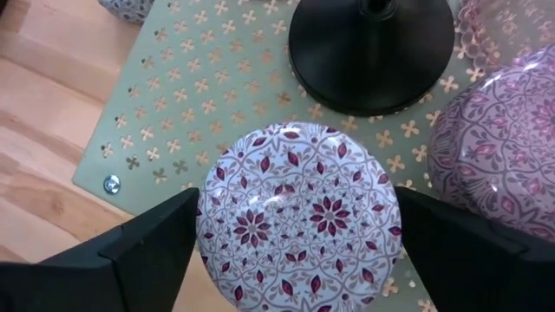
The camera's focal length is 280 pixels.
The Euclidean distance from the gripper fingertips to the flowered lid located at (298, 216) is 29 millimeters.
